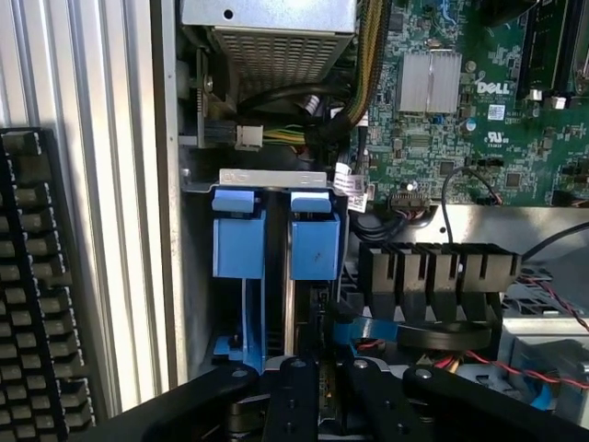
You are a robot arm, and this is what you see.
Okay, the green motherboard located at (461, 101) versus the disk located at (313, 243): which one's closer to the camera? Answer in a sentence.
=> Of the green motherboard located at (461, 101) and the disk located at (313, 243), the lower depth value goes to the disk.
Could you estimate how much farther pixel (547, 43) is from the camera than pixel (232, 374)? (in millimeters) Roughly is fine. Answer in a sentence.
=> From the viewpoint, pixel (547, 43) is farther than pixel (232, 374) by approximately 155 millimetres.
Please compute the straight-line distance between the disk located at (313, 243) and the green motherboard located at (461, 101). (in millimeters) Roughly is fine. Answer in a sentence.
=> The actual distance between the disk located at (313, 243) and the green motherboard located at (461, 101) is close to 206 millimetres.
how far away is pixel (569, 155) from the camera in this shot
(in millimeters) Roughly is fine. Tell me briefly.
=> The camera is separated from pixel (569, 155) by 298 millimetres.
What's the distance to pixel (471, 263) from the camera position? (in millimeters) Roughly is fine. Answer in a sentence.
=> Relative to the camera, pixel (471, 263) sits at a depth of 232 millimetres.
